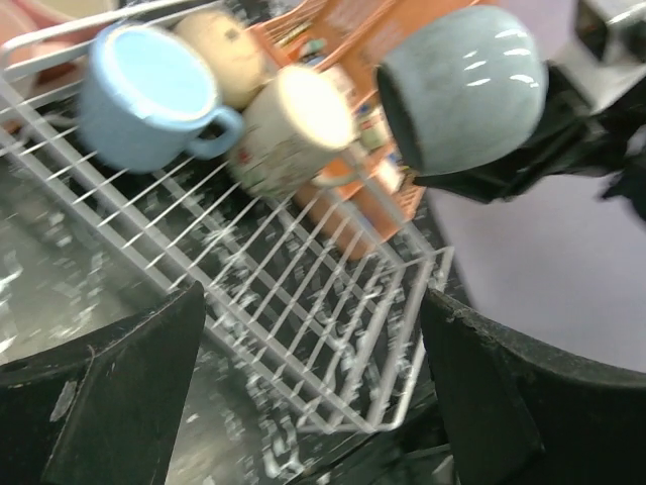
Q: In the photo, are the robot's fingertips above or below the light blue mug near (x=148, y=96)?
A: Below
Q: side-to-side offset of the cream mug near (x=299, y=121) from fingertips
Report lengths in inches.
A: 0.6 in left
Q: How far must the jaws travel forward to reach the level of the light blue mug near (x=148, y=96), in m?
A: 0.198 m
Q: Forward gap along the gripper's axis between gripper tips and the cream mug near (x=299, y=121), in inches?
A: 9.6 in
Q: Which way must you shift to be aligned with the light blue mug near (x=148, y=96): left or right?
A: Left
